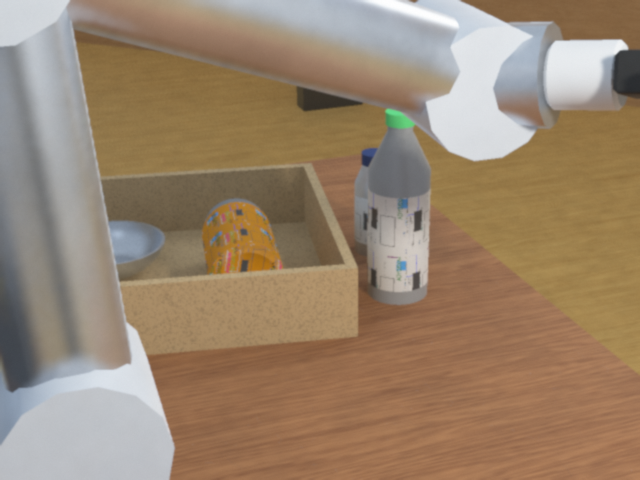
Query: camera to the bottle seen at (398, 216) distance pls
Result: around 43.4 in
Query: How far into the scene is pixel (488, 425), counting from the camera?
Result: around 36.8 in
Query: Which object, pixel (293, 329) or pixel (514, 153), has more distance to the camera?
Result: pixel (514, 153)
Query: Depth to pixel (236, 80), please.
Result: around 172.1 in
